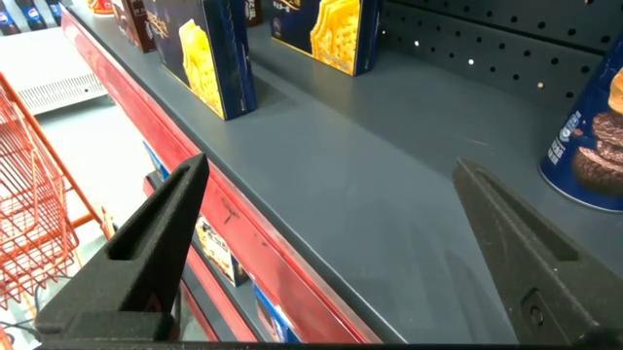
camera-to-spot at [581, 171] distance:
209 millimetres
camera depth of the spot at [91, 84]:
1813 millimetres
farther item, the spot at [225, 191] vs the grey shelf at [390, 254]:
The spot at [225, 191]
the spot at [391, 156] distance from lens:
259 millimetres
